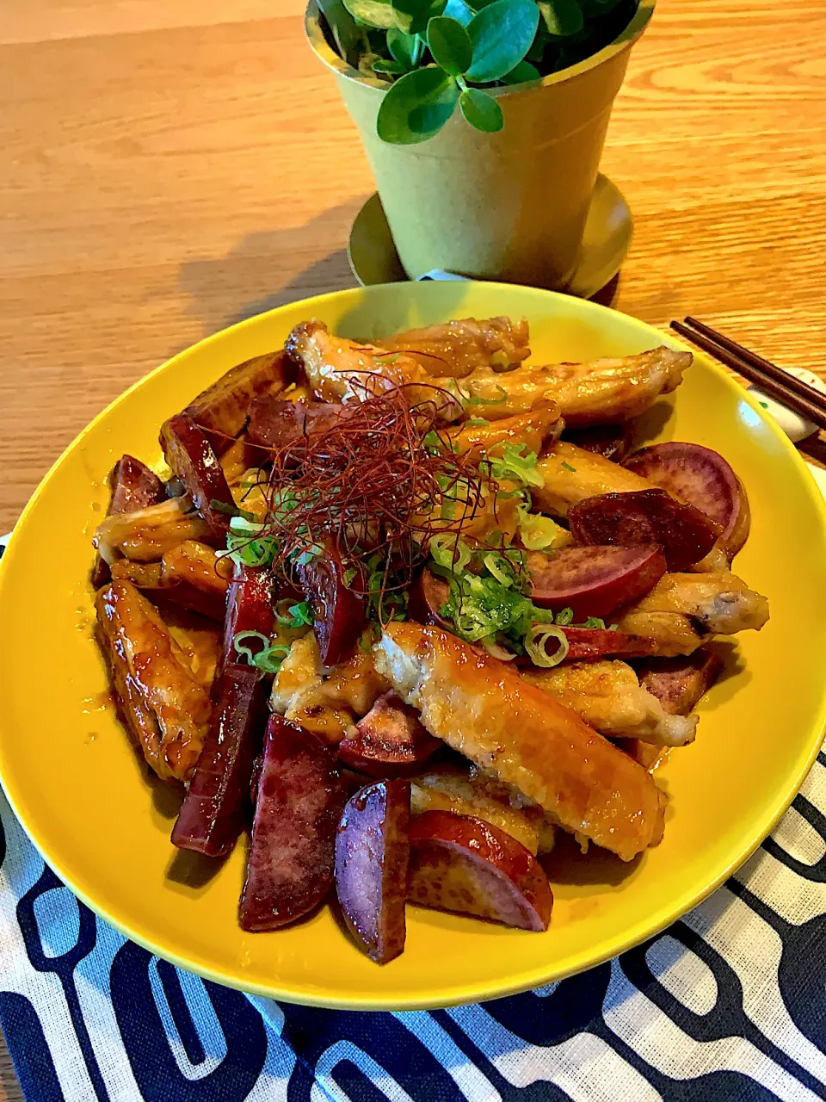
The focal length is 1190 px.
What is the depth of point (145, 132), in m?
0.610
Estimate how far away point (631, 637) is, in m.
0.347
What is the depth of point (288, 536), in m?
0.361
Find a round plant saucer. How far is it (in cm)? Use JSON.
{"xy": [592, 250], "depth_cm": 49.3}
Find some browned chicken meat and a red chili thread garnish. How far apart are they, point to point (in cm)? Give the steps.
Browned chicken meat: at (522, 737), depth ≈ 31.2 cm
Red chili thread garnish: at (374, 480), depth ≈ 36.3 cm
Gap across the image ≈ 8.1 cm
Depth gap = 36.3 - 31.2 = 5.1 cm
Distance = √(gap across the image² + depth gap²) = √(8.1² + 5.1²) = 9.6 cm
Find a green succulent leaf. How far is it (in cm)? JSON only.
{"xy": [416, 106], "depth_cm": 38.0}
